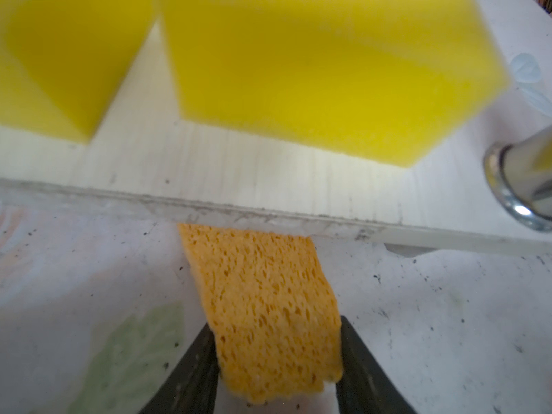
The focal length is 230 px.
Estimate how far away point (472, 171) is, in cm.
7.8
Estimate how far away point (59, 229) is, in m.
0.107
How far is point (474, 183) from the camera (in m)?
0.076
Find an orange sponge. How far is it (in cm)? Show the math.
Pixel: (253, 273)
Edges: (207, 320), (329, 284)
Size in the image = sqrt((329 - 207)**2 + (320 - 284)**2) = 127 px
Real size ~ 4.2 cm
Depth = focal length * real size / size in the image = 230 * 4.2 / 127 = 7.6 cm
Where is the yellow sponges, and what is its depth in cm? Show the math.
Pixel: (313, 71)
Edges: (176, 83), (505, 83)
Size in the image = 505 - 176 = 329 px
Real size ~ 7.0 cm
Depth = focal length * real size / size in the image = 230 * 7.0 / 329 = 4.9 cm
